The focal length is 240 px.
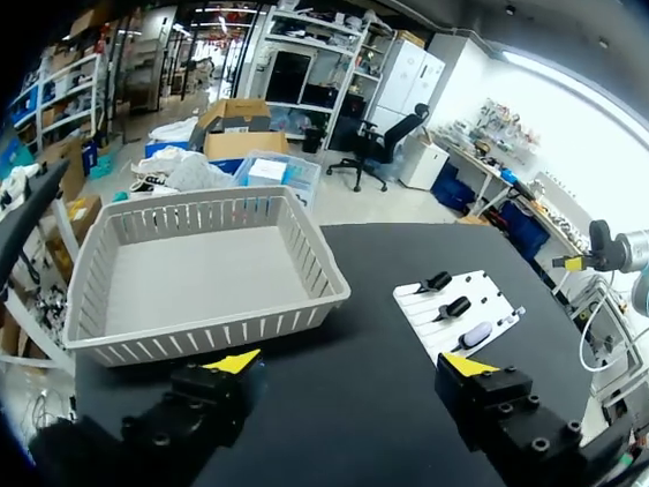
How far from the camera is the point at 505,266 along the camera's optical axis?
0.580 meters

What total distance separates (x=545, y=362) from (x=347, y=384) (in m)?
0.474

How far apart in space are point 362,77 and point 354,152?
110.6cm

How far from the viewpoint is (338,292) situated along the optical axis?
10.92 inches

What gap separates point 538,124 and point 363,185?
8.618 feet

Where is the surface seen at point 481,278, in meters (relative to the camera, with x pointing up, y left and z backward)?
(-0.076, -0.361, -0.475)

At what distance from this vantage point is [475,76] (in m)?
2.622

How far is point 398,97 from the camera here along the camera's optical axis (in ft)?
9.256

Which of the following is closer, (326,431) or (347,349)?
(326,431)

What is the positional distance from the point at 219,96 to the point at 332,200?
2.915 m

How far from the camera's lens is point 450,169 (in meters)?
3.062

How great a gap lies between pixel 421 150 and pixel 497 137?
139.1 centimetres

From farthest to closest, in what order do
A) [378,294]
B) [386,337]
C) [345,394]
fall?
[378,294] → [386,337] → [345,394]

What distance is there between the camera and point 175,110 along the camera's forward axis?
2.965 meters

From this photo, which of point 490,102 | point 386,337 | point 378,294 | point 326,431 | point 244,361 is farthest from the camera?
point 490,102

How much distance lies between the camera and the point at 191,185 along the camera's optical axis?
2.161ft

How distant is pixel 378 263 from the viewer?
1.439 ft

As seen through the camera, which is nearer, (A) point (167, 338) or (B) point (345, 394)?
(A) point (167, 338)

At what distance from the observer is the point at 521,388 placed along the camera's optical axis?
0.049m

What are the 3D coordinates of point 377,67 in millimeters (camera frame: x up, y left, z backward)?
(2397, -617, -2600)

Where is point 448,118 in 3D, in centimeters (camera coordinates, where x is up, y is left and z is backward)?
(203.3, -187.0, -310.3)

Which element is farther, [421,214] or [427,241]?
[421,214]

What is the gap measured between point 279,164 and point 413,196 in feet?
7.808
